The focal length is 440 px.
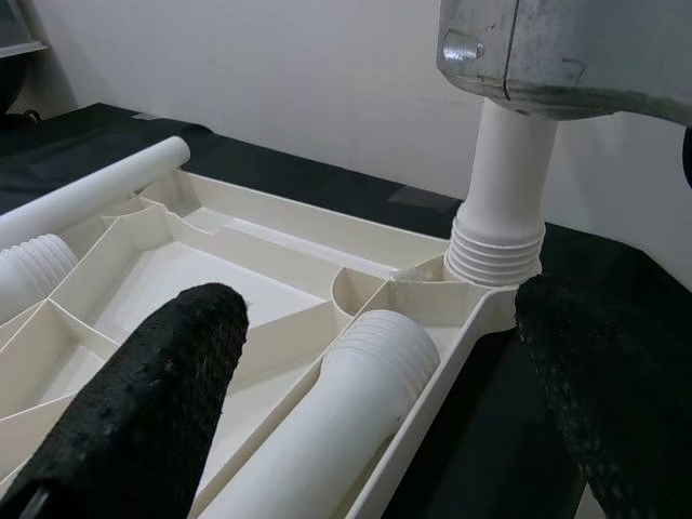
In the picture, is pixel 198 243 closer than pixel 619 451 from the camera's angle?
No

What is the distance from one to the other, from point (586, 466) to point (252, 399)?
20.7 centimetres

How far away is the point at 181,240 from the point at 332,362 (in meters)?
0.234

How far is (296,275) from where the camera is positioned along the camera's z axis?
321 millimetres

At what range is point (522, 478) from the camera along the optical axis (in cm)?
20.9

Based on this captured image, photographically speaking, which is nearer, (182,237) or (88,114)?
(182,237)

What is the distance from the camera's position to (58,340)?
0.928 feet

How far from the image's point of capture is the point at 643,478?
62 mm

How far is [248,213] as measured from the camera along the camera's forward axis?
0.404 metres

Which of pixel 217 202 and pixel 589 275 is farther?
pixel 217 202

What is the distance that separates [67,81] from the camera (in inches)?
32.84

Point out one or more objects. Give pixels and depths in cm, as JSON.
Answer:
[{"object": "upright leg", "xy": [506, 184], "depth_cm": 23.5}, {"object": "loose leg", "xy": [334, 434], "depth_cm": 18.6}]

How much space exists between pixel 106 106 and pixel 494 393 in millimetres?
828

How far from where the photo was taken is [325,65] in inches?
17.88

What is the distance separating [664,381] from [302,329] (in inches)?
8.56

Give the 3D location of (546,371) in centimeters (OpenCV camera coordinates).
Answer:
(3.8, 2.2, 8.6)

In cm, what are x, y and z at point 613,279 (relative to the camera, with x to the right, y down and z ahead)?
(19.5, 1.5, 32.7)

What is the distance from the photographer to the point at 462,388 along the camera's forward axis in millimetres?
243
